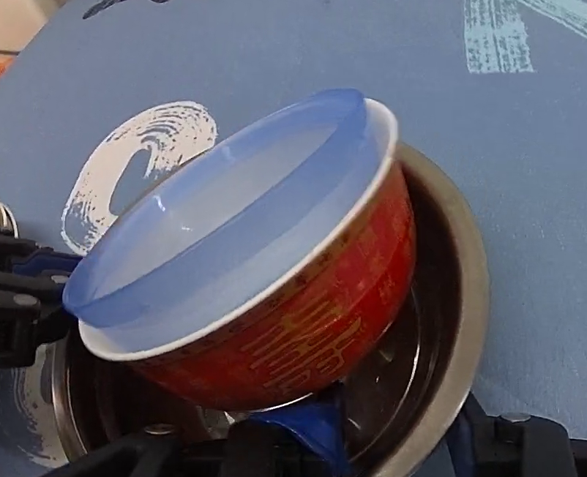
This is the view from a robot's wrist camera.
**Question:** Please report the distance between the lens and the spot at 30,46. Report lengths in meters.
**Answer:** I'd say 0.571 meters.

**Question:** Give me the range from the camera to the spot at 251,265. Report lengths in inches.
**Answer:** Looks like 3.9 inches.

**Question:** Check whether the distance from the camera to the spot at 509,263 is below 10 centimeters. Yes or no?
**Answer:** No

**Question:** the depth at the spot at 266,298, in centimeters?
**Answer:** It's about 9.8 centimeters away.

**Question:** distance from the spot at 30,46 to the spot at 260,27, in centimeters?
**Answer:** Around 37.3 centimeters, point to point.

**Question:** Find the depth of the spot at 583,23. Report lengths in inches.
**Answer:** The depth is 9.9 inches.

